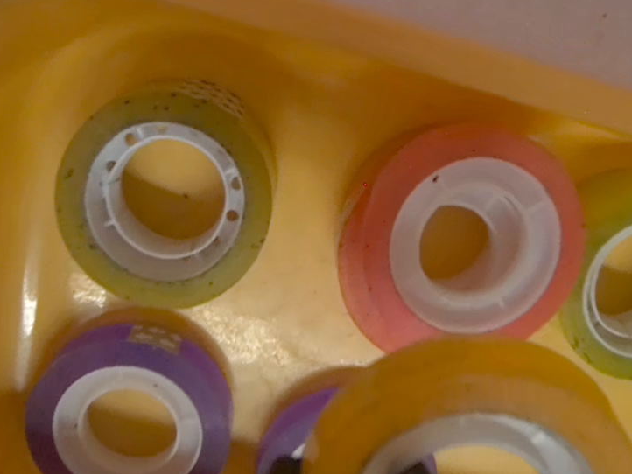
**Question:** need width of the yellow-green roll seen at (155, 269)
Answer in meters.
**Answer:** 0.048 meters

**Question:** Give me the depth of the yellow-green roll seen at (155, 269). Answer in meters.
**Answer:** 0.140 meters

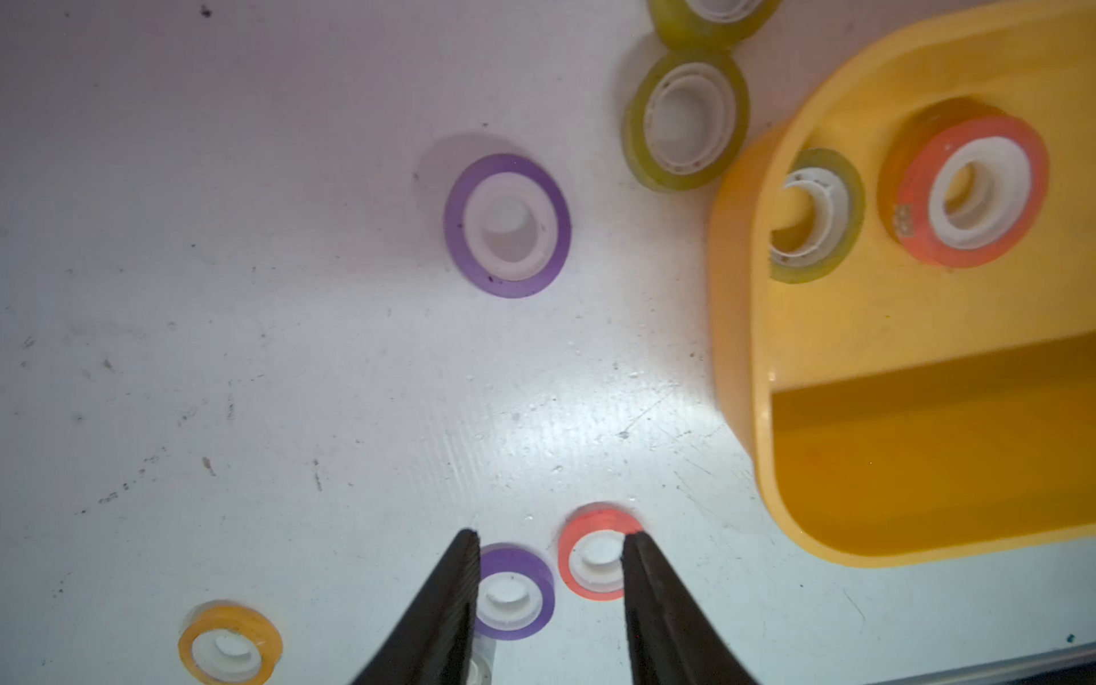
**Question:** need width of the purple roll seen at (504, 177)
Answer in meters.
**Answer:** 0.058 meters

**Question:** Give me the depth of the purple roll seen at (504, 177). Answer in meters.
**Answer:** 0.165 meters

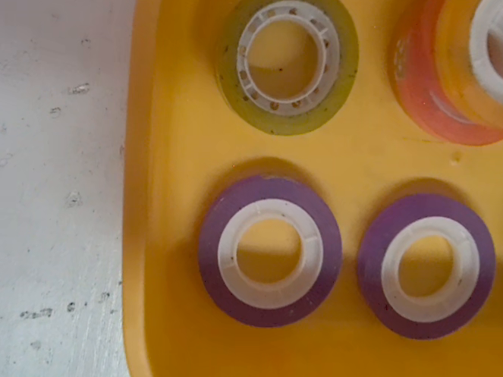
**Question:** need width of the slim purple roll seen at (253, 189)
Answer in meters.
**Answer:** 0.054 meters

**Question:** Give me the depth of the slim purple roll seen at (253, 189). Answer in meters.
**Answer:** 0.187 meters

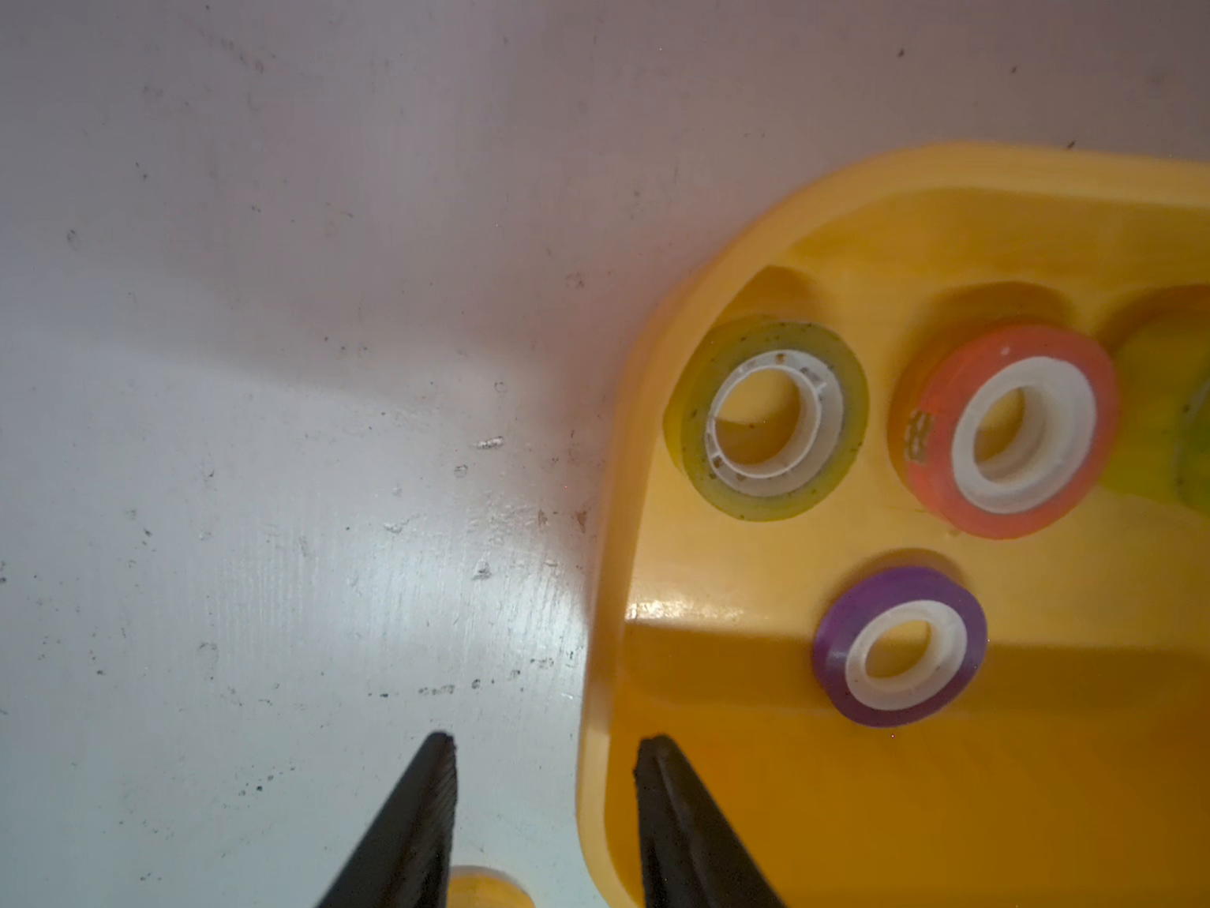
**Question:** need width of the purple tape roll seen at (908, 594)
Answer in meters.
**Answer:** 0.053 meters

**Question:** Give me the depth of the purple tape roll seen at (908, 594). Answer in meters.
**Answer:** 0.164 meters

